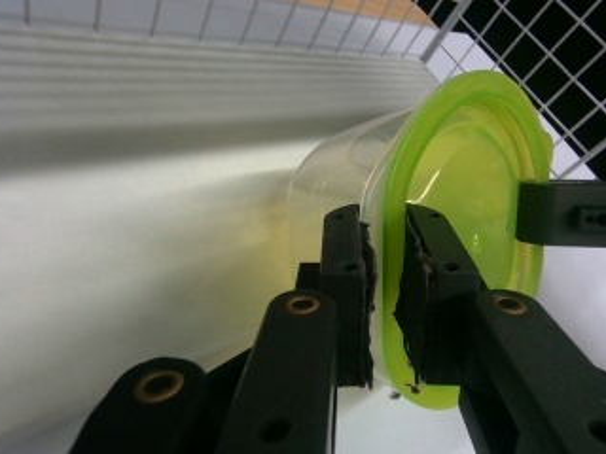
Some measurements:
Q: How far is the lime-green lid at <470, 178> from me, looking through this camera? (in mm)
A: 158 mm
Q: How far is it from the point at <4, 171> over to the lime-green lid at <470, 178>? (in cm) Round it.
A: 16 cm
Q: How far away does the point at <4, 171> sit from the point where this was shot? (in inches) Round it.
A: 6 in
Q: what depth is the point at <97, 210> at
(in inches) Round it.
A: 6 in
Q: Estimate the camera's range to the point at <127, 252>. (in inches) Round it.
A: 6 in
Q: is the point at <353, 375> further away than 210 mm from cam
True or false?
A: false
